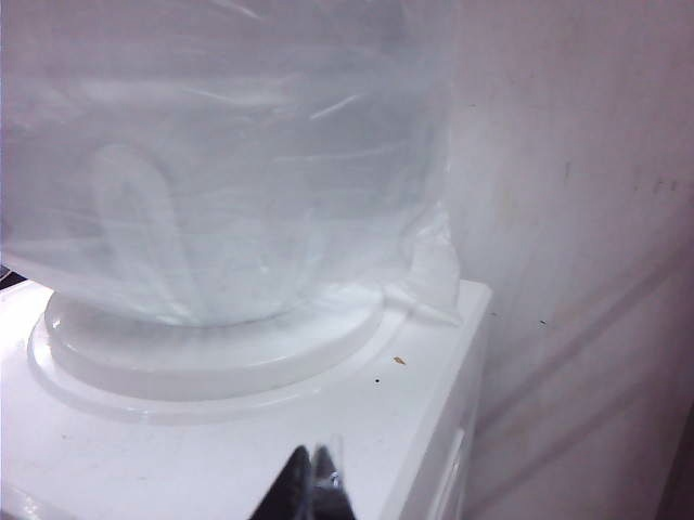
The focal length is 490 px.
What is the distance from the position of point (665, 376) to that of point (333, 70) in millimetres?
338

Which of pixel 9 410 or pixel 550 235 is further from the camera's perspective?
pixel 550 235

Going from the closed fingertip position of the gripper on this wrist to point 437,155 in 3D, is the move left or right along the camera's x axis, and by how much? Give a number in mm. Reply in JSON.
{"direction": "right", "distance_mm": 50}

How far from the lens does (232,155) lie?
6.52 inches

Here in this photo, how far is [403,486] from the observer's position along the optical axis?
7.44 inches

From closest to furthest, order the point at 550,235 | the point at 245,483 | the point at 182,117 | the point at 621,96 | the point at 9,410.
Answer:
the point at 182,117 → the point at 245,483 → the point at 9,410 → the point at 621,96 → the point at 550,235

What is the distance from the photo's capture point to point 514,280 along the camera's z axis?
0.386 metres

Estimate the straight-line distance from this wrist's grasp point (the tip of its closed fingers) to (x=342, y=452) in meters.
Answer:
0.114

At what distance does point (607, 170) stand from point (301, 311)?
228mm

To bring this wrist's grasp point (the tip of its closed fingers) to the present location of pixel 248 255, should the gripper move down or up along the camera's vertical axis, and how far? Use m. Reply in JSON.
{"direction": "up", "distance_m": 0.038}

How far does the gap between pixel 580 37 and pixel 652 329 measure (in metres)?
0.208

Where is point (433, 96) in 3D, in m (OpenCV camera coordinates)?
(0.034, -0.068, 0.207)

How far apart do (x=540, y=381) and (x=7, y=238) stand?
1.229 ft

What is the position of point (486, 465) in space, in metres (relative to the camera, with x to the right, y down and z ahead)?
(0.122, 0.190, 0.455)

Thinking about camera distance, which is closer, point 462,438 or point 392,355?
point 392,355

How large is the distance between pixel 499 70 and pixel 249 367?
26.1 centimetres

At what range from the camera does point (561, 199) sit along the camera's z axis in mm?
352

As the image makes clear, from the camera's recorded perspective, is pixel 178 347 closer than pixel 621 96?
Yes

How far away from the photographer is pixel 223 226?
7.08 inches

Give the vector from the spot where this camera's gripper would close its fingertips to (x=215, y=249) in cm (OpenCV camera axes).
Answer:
(-4.3, -4.0, 9.1)

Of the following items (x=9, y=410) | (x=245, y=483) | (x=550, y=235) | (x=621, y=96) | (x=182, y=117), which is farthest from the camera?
(x=550, y=235)

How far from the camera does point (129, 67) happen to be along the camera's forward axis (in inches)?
5.75

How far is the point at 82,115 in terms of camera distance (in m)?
0.150

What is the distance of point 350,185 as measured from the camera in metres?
0.193

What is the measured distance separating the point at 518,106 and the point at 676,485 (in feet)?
1.015

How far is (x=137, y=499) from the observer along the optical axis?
0.181 m

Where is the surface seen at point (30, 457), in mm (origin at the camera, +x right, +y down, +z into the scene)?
(-129, 80, 198)
